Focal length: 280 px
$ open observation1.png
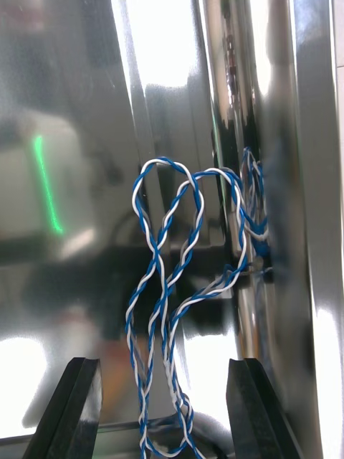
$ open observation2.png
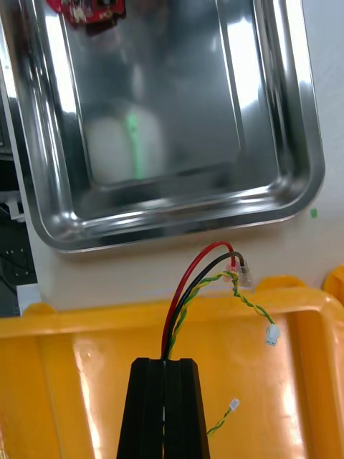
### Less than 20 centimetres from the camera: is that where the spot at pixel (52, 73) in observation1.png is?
yes

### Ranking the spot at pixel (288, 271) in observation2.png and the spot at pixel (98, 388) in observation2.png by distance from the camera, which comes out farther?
the spot at pixel (98, 388) in observation2.png

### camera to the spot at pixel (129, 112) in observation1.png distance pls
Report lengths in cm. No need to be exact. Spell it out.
eleven centimetres

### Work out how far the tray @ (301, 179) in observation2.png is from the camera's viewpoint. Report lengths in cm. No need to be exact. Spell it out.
twenty-three centimetres

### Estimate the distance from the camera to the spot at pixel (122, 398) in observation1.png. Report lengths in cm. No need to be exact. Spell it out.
thirteen centimetres

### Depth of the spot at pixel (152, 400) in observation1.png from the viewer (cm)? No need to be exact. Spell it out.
thirteen centimetres

